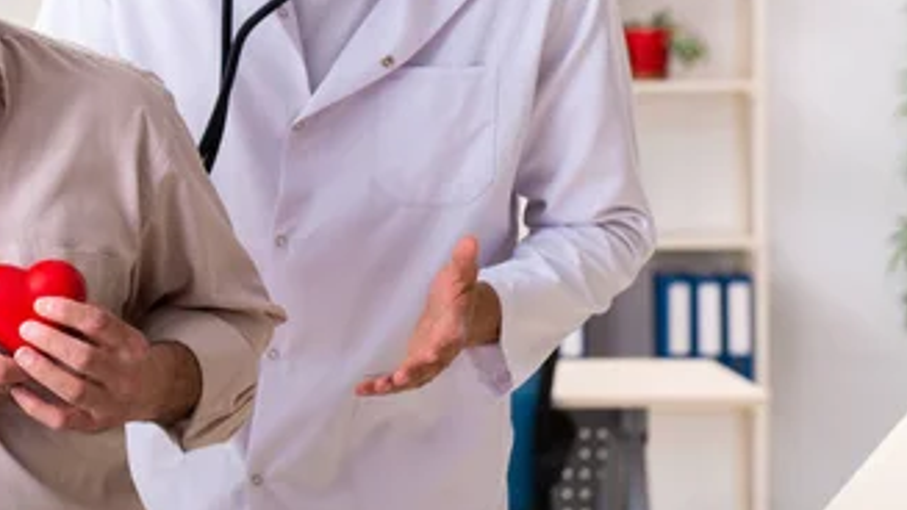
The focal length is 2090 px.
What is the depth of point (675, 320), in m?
5.680
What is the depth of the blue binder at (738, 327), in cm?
567.6
